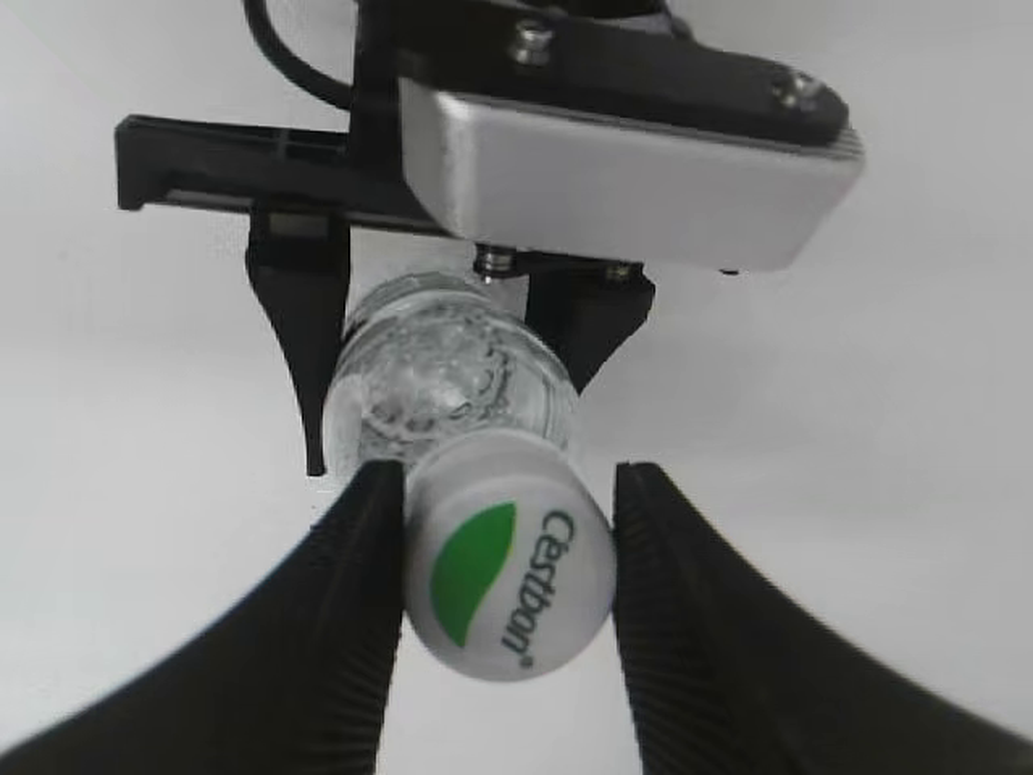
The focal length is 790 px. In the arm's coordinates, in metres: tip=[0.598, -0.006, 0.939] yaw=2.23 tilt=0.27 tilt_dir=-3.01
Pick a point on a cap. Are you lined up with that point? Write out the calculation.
Cap: pixel (504, 562)
Where the gripper would land: (512, 524)
Offset right in the picture ≈ -0.004 m
Offset up in the picture ≈ 0.002 m
Picture right, in the arm's axes = (cos(yaw), sin(yaw)) = (cos(2.23), sin(2.23)) = (-0.612, 0.790)
Picture up, in the arm's axes = (-sin(yaw), cos(yaw)) = (-0.790, -0.612)
Move = offset right × picture right + offset up × picture up = -0.004 × (-0.612, 0.790) + 0.002 × (-0.790, -0.612) = (0.001, -0.004) m
New position = tip + move = (0.598, -0.006) + (0.001, -0.004) = (0.599, -0.010) m
Distance to move = √(0.001² + (-0.004)²) = 0.004 m
Lined up (within 0.02 m)? 0.004 < 0.02, so yes
